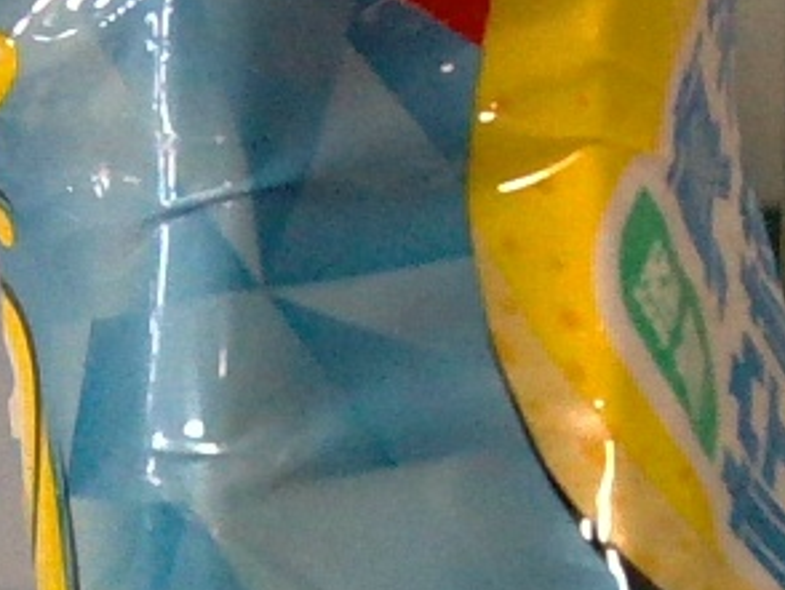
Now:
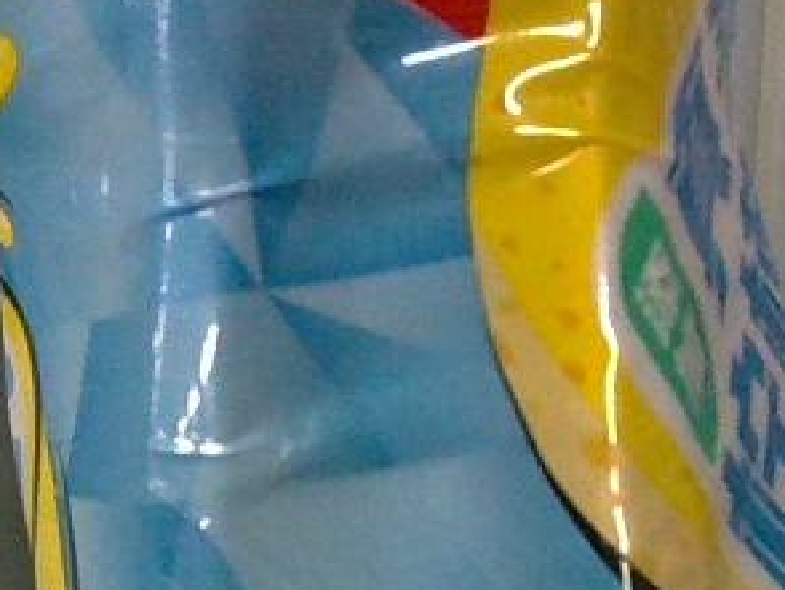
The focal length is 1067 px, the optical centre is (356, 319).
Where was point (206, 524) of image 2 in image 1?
moved
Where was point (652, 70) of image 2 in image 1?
moved
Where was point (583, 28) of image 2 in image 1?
moved
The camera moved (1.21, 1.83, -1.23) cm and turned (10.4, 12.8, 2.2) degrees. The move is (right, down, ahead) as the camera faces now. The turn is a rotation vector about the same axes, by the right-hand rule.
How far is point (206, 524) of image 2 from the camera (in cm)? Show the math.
Match in image 1: it moved, so can't triangulate
Depth ≈ 6.3 cm
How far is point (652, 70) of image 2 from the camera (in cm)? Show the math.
Match in image 1: it moved, so can't triangulate
Depth ≈ 6.4 cm
